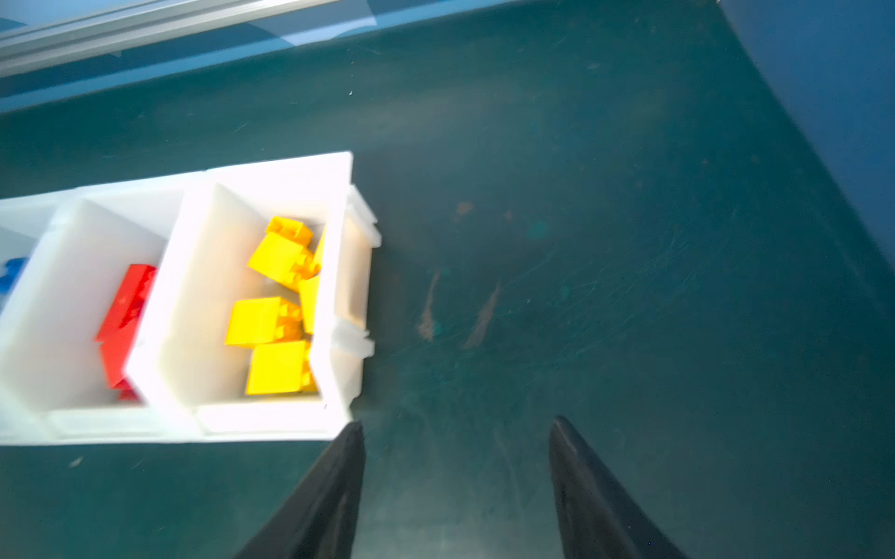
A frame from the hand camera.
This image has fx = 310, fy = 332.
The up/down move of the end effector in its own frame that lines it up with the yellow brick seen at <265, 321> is 5.9 centimeters down.
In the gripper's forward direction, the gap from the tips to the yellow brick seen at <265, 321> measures 13.6 centimeters.
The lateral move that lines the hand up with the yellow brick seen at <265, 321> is 13.8 centimeters to the left.
